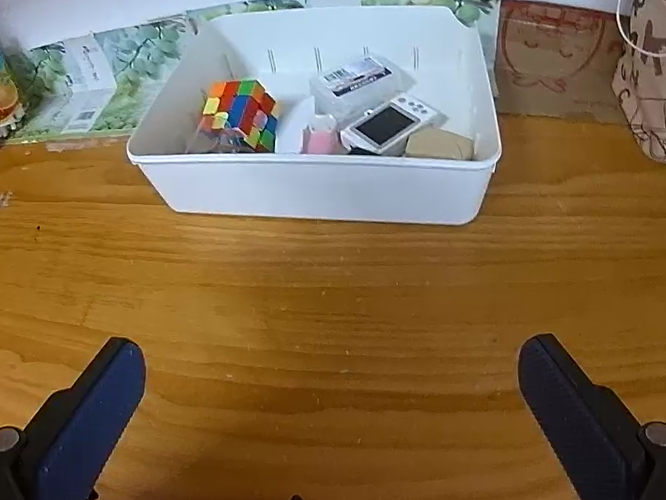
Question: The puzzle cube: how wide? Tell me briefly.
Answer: Close to 7.5 cm.

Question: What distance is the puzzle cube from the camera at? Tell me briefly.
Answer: 40.4 cm from the camera.

